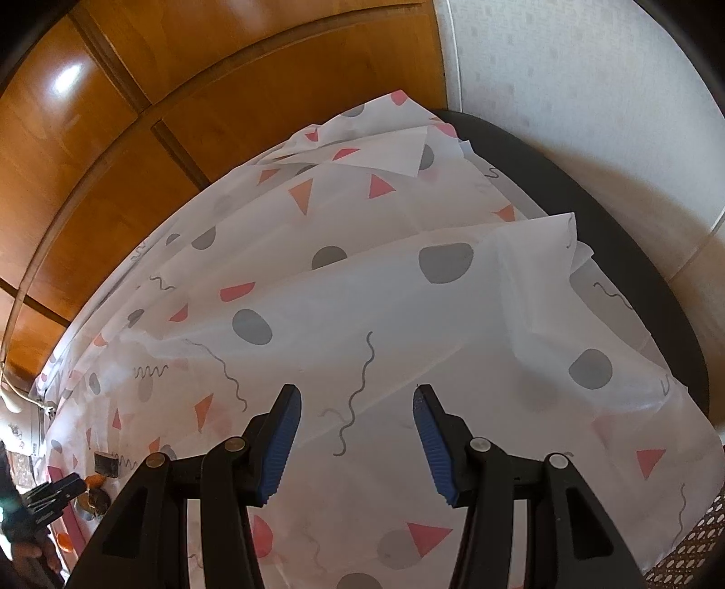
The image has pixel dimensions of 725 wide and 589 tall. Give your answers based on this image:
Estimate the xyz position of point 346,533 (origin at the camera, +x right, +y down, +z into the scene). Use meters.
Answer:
(-0.007, 0.142, 0.141)

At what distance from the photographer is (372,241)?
8.97 inches

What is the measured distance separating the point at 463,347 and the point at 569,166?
275 mm

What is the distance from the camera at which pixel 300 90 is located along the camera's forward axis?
256mm

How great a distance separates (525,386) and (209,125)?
15.93 inches

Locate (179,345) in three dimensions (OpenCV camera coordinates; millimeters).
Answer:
(-162, 26, 217)

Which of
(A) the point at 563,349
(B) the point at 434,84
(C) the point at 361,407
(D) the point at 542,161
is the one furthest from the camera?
(B) the point at 434,84

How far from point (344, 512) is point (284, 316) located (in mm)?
137

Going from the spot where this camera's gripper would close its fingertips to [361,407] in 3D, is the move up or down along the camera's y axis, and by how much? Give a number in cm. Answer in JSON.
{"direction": "down", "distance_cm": 2.2}

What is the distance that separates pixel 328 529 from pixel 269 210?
266 mm

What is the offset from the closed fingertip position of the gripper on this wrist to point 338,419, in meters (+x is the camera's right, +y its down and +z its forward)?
(-0.013, 0.031, 0.044)

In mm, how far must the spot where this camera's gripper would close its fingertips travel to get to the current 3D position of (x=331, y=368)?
60

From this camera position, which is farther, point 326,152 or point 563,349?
point 326,152

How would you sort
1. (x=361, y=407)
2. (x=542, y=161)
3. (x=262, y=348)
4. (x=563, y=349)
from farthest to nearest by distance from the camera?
(x=542, y=161) > (x=262, y=348) > (x=361, y=407) > (x=563, y=349)

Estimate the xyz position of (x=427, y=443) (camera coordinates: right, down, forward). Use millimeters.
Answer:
(25, 45, 89)

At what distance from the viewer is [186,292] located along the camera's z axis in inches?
9.72

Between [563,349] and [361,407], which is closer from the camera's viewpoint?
[563,349]

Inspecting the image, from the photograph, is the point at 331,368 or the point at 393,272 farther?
the point at 331,368

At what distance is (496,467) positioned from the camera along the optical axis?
0.195 ft

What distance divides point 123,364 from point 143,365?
4.7cm

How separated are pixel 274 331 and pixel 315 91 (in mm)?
304

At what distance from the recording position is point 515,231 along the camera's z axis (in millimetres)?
132

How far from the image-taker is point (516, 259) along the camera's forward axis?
132 mm

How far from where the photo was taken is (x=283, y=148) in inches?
11.06

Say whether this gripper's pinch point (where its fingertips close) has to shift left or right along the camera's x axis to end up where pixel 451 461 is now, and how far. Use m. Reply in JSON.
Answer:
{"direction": "right", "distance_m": 0.025}

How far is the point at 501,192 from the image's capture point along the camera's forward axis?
0.221 meters

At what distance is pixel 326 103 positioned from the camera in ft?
0.931
